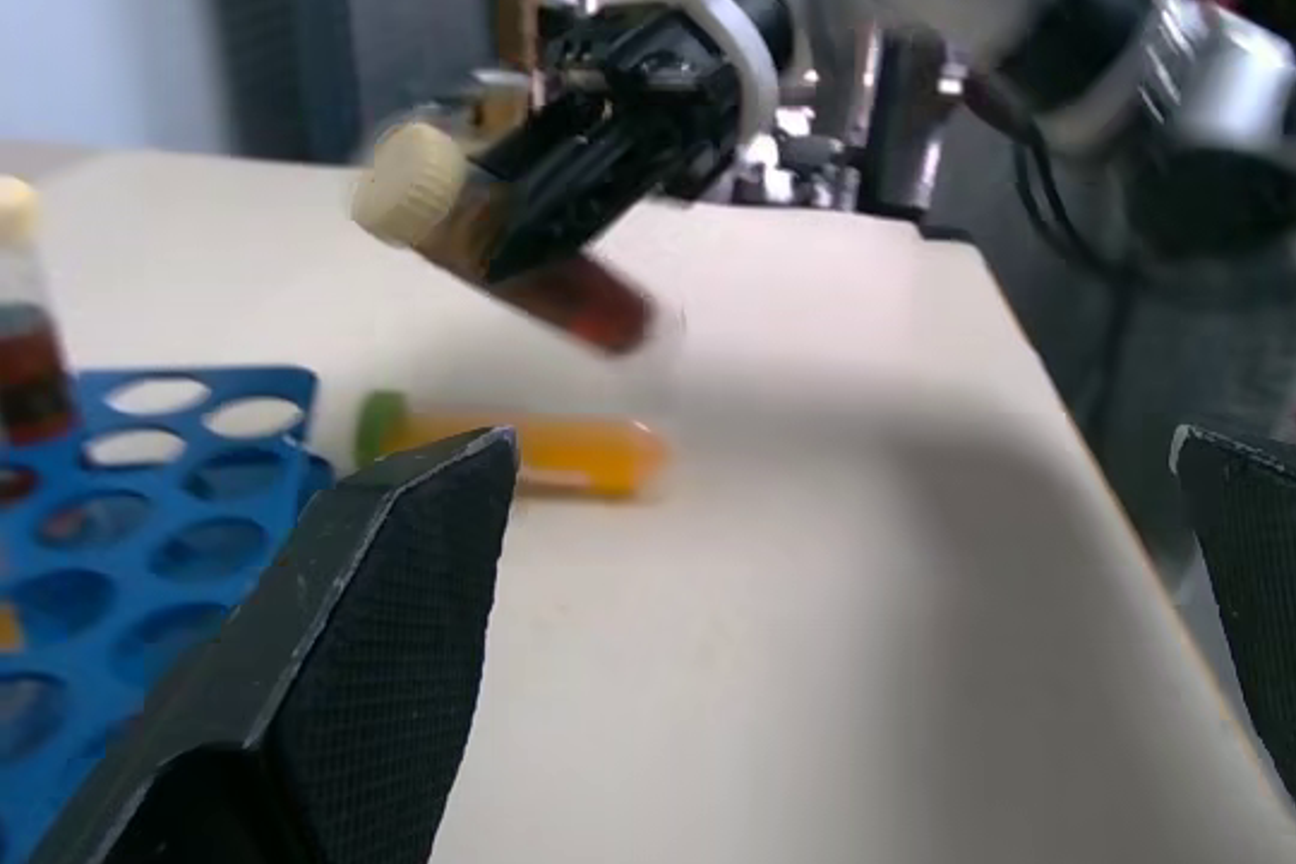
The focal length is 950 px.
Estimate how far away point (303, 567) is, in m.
0.067
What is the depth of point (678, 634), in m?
0.293
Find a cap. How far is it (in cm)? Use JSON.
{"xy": [414, 176], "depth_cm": 25.8}
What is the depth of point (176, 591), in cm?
22.8
